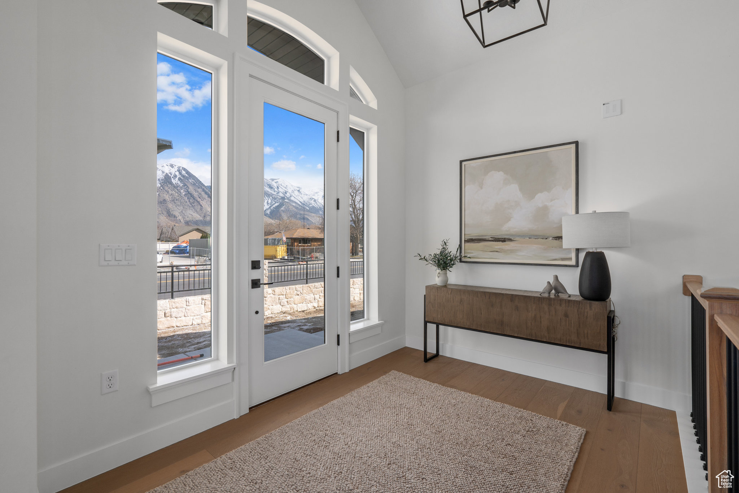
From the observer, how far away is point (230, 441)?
208 cm

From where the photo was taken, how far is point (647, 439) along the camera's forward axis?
209cm

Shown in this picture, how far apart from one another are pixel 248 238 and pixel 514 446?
2.09m

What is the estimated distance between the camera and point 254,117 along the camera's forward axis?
98.5 inches

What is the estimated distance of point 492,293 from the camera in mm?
2949

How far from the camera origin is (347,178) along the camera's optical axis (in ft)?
10.5

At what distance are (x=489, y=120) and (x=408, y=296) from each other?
197cm

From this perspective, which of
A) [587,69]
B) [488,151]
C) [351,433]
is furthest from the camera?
[488,151]

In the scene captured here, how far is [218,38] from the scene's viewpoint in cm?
227

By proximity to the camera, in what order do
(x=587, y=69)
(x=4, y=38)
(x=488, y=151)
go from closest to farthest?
(x=4, y=38), (x=587, y=69), (x=488, y=151)

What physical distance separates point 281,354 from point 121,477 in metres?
1.13

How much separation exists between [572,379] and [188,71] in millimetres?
3618

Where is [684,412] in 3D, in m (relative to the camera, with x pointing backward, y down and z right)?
(-2.42, 1.13, 2.16)

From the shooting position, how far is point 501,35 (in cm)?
307

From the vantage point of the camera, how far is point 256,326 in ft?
8.18

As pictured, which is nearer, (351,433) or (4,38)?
(4,38)

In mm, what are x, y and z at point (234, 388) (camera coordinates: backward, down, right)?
(-2338, 941, -892)

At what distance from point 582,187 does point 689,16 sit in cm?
126

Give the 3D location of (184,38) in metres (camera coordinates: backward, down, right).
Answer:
(-2.10, -1.24, -1.10)

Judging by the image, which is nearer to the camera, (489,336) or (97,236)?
(97,236)

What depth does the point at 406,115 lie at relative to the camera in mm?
3955

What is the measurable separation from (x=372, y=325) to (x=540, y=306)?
1521 millimetres

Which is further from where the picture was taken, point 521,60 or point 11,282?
point 521,60
